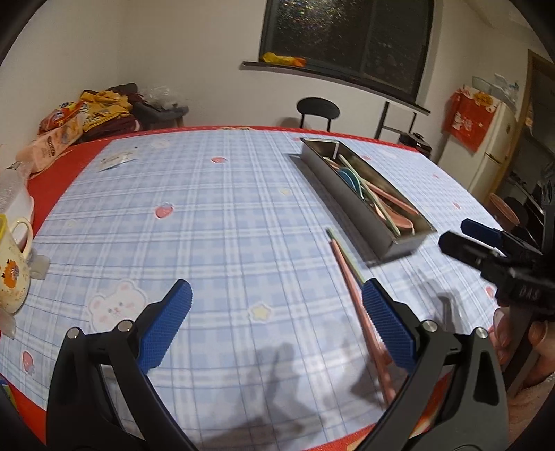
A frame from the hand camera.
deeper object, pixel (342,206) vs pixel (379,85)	Pixel (379,85)
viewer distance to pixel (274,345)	150 millimetres
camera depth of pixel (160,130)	481 millimetres
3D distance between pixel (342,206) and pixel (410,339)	256 millimetres
